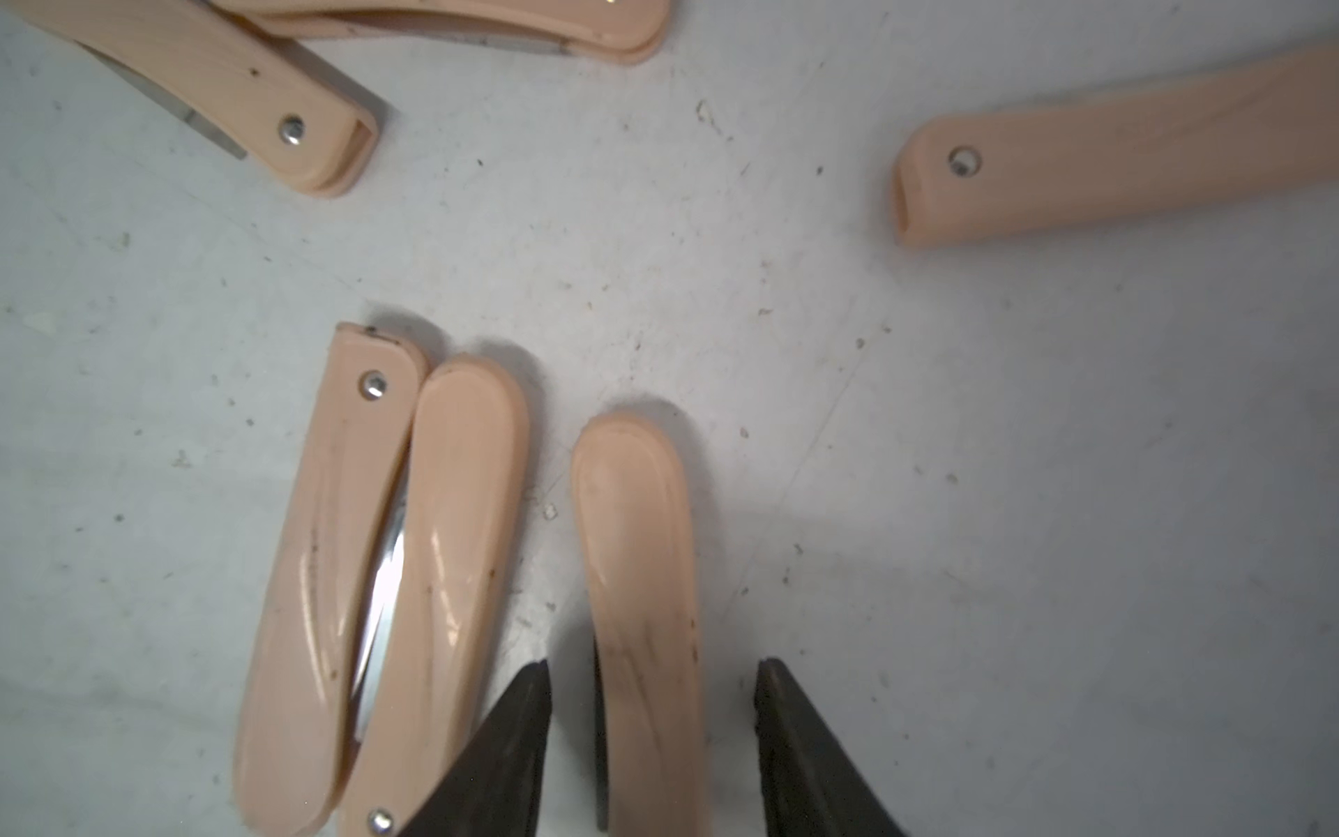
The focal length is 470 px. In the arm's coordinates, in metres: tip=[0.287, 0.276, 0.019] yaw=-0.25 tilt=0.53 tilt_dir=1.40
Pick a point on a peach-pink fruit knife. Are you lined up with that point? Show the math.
Peach-pink fruit knife: pixel (638, 550)
Spot straight below the gripper: (656, 686)
Offset right in the image ~ -0.003 m
Offset up in the image ~ 0.027 m
Image right, in the arm's axes = (cos(yaw), sin(yaw)) = (cos(-0.25), sin(-0.25)) = (0.969, -0.247)
Image up, in the arm's axes = (-sin(yaw), cos(yaw)) = (0.247, 0.969)
Move = offset right * image right + offset up * image up = -0.003 * (0.969, -0.247) + 0.027 * (0.247, 0.969) = (0.004, 0.027) m
New position = tip + move = (0.287, 0.276) + (0.004, 0.027) = (0.291, 0.303) m
Distance to move = sqrt(0.004**2 + 0.027**2) = 0.027 m
Lined up (within 0.02 m)? 0.027 >= 0.02, so no
